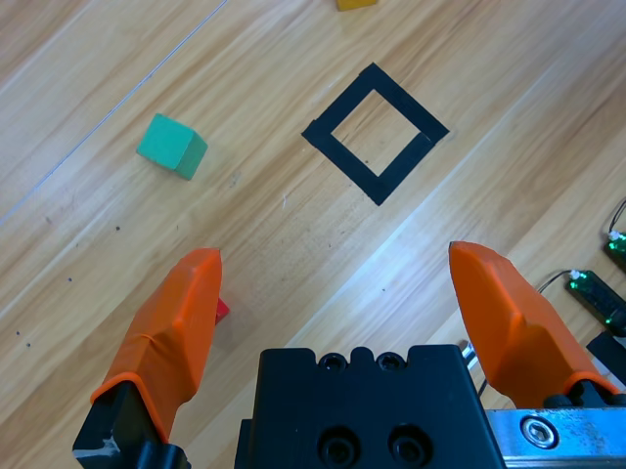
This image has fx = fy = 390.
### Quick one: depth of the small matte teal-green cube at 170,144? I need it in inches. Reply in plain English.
The small matte teal-green cube at 170,144 sits 13.2 in from the camera.

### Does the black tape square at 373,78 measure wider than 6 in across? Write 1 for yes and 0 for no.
0

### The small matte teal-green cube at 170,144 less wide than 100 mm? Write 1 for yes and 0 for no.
1

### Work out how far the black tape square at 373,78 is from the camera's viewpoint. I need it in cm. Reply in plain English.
The black tape square at 373,78 appears at a camera distance of 37.8 cm.

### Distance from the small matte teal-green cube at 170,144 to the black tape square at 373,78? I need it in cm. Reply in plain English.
Taking depth into account, the black tape square at 373,78 and the small matte teal-green cube at 170,144 are 20.3 cm apart.

